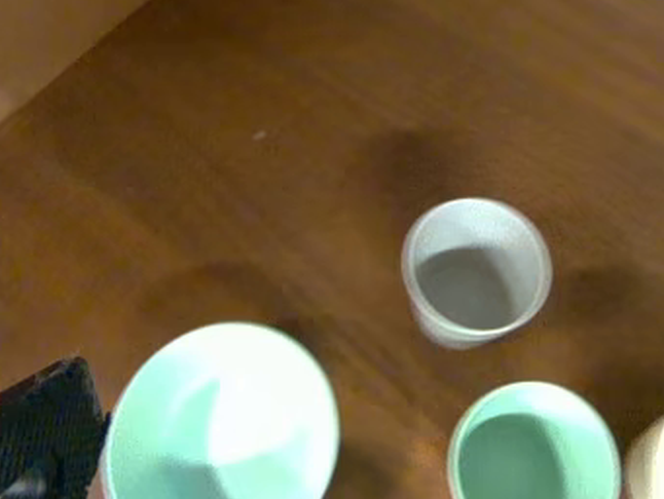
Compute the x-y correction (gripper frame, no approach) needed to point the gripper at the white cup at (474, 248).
The gripper should go 4.2 centimetres to the right and 15.4 centimetres down.
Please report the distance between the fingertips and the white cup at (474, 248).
It measures 31.4 centimetres.
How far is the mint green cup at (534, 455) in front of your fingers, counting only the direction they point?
Looks like 18.6 centimetres.
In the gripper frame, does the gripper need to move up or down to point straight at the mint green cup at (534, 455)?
It's down.
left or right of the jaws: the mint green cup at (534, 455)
Right.
